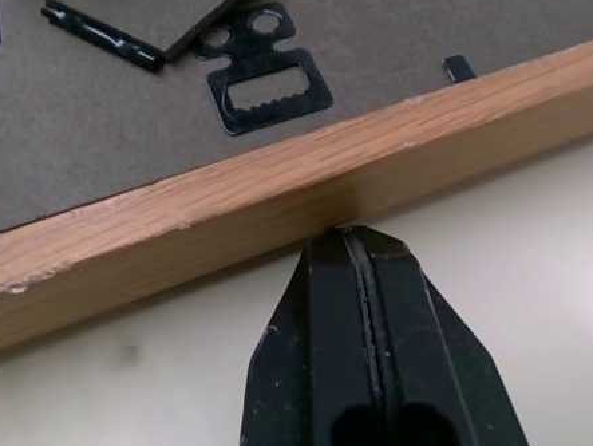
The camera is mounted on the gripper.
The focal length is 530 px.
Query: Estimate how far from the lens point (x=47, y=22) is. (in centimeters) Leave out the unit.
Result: 10.8
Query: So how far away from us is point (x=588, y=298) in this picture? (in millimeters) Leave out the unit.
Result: 105
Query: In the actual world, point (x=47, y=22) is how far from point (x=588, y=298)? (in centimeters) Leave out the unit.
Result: 12.5
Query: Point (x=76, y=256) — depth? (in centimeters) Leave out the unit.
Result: 8.0
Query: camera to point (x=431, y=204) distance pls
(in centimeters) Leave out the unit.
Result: 10.7
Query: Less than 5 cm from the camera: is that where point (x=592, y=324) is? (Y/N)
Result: N
